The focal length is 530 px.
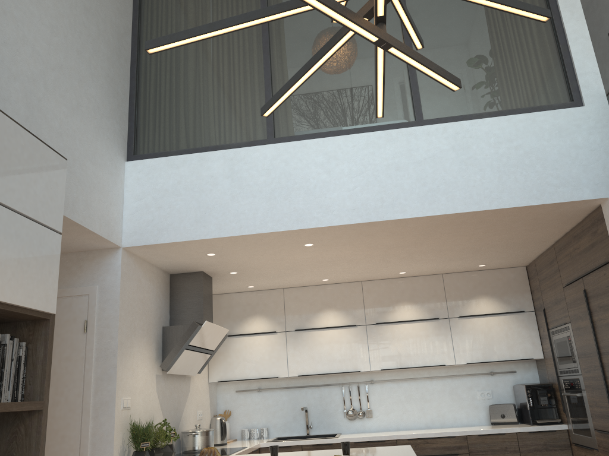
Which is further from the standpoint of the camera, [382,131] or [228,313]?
[228,313]

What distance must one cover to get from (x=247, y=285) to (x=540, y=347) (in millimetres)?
3027

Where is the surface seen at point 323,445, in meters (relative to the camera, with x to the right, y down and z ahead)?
(0.18, 2.07, 5.02)

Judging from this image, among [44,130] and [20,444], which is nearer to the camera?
[20,444]

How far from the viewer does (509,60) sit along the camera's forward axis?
4.01 meters

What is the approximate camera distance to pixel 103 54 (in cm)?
395

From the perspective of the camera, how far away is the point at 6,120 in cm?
222

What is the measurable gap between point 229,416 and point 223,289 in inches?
55.2

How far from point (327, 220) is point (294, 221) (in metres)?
0.24

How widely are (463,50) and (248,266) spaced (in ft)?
8.29

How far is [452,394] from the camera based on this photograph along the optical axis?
18.2ft

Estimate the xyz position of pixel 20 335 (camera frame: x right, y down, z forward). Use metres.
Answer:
(-1.30, 0.49, 2.41)

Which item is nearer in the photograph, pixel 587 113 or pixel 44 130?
pixel 44 130

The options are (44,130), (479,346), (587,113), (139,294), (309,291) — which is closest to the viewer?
(44,130)

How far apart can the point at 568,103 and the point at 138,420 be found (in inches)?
154

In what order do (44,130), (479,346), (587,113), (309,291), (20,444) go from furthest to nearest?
(309,291) > (479,346) > (587,113) > (44,130) > (20,444)

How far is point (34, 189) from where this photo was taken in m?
2.36

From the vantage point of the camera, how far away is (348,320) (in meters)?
5.61

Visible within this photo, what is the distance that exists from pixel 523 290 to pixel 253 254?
116 inches

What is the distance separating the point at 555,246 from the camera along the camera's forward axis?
4628mm

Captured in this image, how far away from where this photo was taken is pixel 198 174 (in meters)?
4.02

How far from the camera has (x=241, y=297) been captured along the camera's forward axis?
230 inches

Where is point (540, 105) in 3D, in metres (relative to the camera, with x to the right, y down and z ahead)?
(1.73, -0.90, 3.87)
